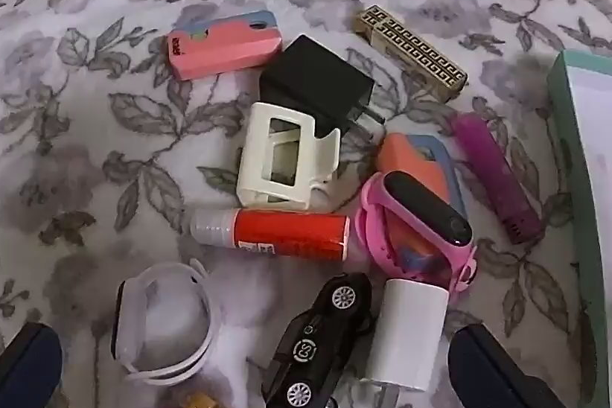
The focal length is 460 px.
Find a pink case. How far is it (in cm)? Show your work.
Pixel: (225, 45)
Edge pixels: (167, 57), (281, 34)
Size in pixels = √((281 − 167)² + (57 − 34)²) = 116 px
True size ≈ 7.1 cm
Distance from the camera = focal length × true size ÷ size in pixels = 460 × 7.1 ÷ 116 = 28.2 cm
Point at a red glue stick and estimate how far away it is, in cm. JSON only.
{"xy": [278, 234], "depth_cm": 21.1}
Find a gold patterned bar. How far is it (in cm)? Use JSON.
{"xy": [412, 52], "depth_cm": 26.2}
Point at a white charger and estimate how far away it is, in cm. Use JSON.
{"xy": [404, 341], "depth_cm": 16.5}
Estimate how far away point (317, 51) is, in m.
0.249
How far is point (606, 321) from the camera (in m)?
0.163
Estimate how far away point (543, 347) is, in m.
0.190
